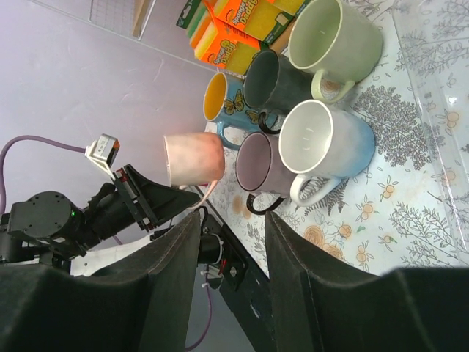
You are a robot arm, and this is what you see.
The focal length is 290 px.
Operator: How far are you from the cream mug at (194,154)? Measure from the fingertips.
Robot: ~11.3 in
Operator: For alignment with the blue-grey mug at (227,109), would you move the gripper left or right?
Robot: left
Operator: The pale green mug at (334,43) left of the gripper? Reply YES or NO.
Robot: NO
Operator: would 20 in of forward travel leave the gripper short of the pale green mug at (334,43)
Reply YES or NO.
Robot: NO
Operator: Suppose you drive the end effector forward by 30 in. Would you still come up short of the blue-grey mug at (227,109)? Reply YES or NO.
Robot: NO
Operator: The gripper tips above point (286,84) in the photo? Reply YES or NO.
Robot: NO
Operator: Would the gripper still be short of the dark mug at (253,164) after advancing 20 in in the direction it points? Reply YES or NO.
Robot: NO
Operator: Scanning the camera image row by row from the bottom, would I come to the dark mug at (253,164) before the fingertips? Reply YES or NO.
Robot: NO
